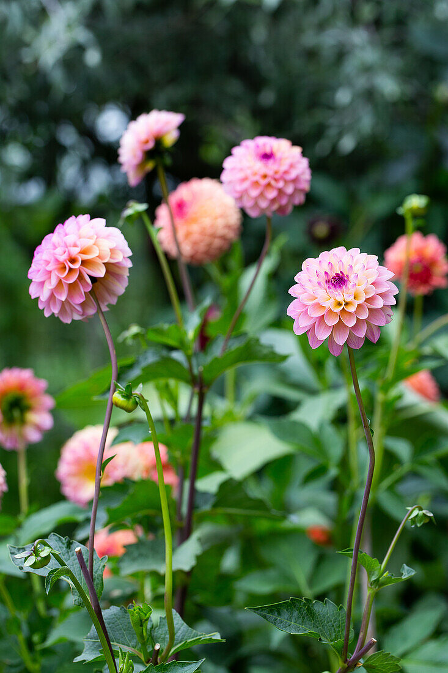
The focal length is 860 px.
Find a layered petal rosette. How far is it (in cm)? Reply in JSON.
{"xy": [342, 298], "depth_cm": 73.0}
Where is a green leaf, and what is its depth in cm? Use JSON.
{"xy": [308, 618], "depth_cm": 76.4}
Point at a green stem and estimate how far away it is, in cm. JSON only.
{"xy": [166, 531], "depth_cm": 80.2}
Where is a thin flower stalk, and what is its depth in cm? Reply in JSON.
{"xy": [102, 435], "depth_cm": 78.2}
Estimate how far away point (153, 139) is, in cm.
107.3
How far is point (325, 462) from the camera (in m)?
1.195
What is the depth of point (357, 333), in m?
0.736
